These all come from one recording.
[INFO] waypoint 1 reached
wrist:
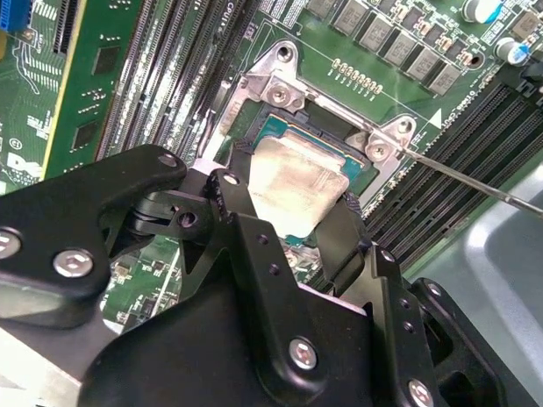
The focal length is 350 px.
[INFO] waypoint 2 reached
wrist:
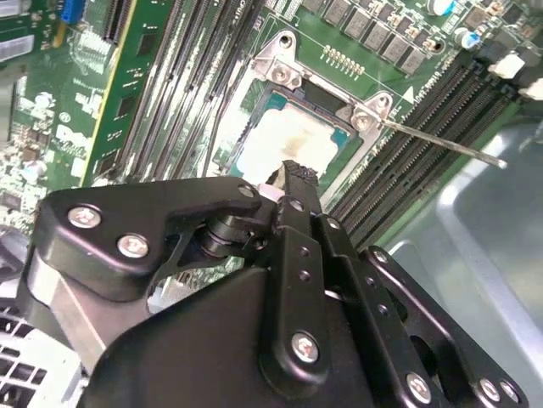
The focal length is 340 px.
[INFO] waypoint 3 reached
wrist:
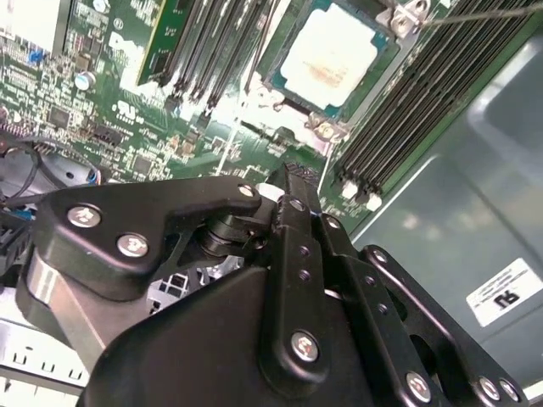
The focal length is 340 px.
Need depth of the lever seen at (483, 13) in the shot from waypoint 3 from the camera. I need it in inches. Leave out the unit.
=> 6.9
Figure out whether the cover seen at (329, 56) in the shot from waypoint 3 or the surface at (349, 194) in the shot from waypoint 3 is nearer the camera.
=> cover seen at (329, 56) in the shot from waypoint 3
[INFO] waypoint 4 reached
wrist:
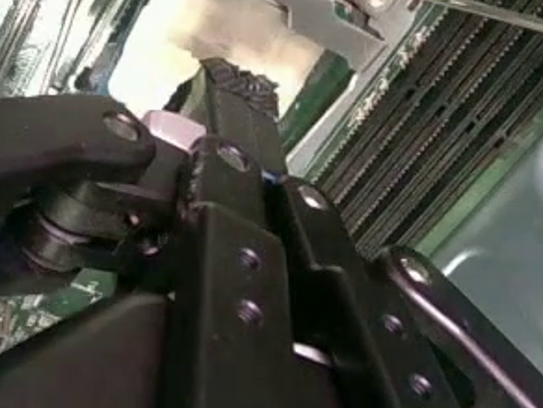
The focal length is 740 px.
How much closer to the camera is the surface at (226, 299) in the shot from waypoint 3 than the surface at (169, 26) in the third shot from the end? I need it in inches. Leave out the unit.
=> 2.9
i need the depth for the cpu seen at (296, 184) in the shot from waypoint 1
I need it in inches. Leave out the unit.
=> 5.6
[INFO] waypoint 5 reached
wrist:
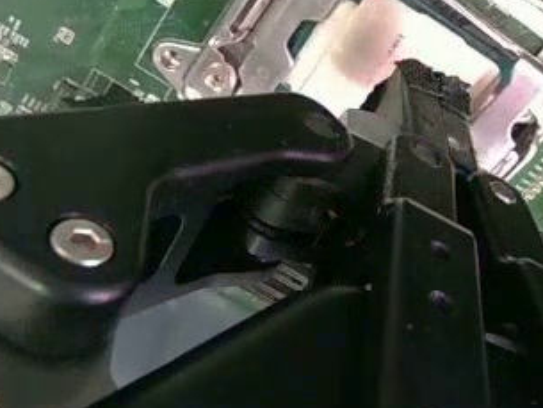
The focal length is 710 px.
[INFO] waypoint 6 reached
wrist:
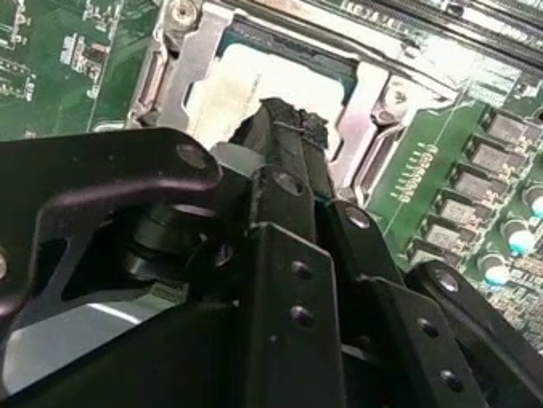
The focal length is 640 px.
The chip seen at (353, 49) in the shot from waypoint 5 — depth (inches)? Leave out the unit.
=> 6.5
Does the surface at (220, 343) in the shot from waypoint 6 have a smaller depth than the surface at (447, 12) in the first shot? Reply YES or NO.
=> YES
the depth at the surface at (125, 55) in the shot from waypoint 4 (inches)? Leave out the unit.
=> 6.8
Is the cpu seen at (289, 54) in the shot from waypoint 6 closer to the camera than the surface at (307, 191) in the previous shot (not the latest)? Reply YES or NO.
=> NO
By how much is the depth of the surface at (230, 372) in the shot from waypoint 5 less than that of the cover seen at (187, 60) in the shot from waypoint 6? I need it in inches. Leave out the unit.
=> 4.7
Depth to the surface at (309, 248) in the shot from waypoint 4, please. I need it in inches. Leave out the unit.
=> 4.4
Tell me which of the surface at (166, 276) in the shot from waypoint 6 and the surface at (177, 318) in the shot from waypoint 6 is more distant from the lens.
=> surface at (166, 276) in the shot from waypoint 6
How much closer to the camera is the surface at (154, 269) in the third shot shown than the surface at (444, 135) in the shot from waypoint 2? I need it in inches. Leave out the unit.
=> 4.1
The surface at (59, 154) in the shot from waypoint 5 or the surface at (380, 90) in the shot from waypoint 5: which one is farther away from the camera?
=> surface at (380, 90) in the shot from waypoint 5
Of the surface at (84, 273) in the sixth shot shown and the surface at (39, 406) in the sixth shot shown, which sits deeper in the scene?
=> surface at (84, 273) in the sixth shot shown
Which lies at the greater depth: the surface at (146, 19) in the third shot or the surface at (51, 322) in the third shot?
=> surface at (146, 19) in the third shot
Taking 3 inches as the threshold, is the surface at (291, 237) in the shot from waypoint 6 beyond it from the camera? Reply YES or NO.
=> YES
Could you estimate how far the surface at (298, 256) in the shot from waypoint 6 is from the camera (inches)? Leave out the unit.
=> 3.8
